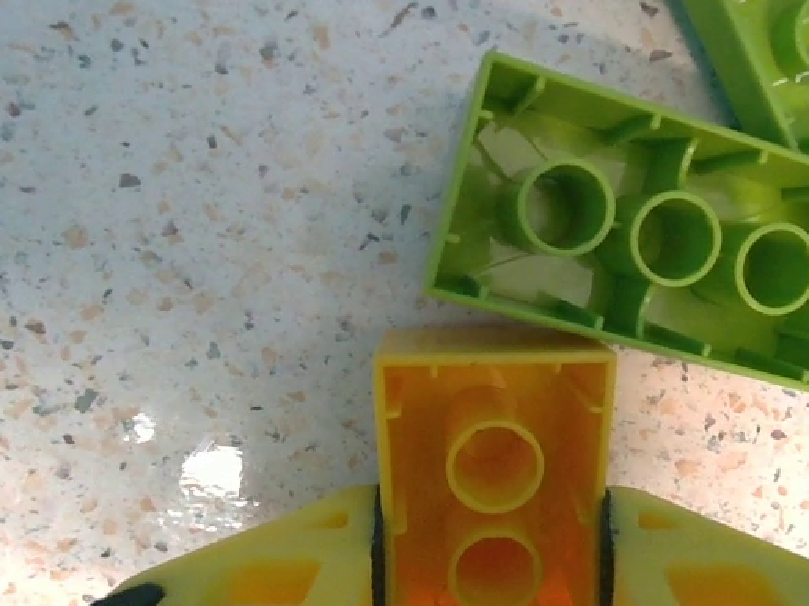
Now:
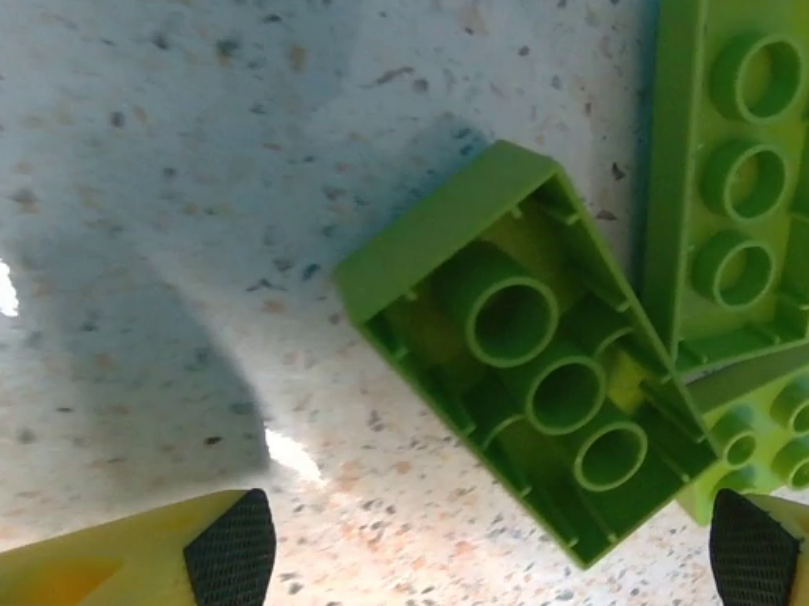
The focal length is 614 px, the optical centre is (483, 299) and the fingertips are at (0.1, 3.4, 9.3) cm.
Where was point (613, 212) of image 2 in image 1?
[664, 48]
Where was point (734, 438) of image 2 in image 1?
out of view
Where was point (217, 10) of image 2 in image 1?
[251, 27]
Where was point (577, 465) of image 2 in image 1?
[746, 297]
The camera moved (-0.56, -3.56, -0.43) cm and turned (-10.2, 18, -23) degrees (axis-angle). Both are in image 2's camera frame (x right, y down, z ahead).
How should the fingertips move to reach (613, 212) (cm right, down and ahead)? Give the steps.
Match in image 1: (664, 48)
Lens distortion: small
With the camera's turn undone = (664, 48) rotated by (10.2, -18, 23) degrees = (583, -9)
Disparity in y = -9 - 212 = -221 px
Pixels from centre = -9 - 299 = -308 px
Depth = (focal length * move down - pixels from centre * move ahead) / disparity = (614 * (-3.56) - (-308) * (-0.43)) / (-221) = (-2185.84 - 132.44) / (-221) = -2318.28 / (-221) = 10.5 cm
Right of the camera = (x - centre x) * depth / focal length = (613 - 483) * 10.5 / 614 = 2.2 cm
Down from the camera = (y - centre y) * depth / focal length = (212 - 299) * 10.5 / 614 = -1.5 cm
Offset = (right, down, depth) - fingertips = (2.2, -1.5, 10.5) - (0.1, 3.4, 9.3) = (2.1, -4.9, 1.2) cm
Between the fingers? no
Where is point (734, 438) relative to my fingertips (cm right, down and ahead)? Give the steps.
Match in image 1: out of view, so can't triangulate
Estimated depth ~ 11.8 cm
Right of the camera = (x - centre x) * depth / focal length = (734 - 483) * 11.8 / 614 = 4.8 cm
Down from the camera = (y - centre y) * depth / focal length = (438 - 299) * 11.8 / 614 = 2.7 cm
Offset = (right, down, depth) - fingertips = (4.8, 2.7, 11.8) - (0.1, 3.4, 9.3) = (4.7, -0.7, 2.5) cm
Between the fingers? no
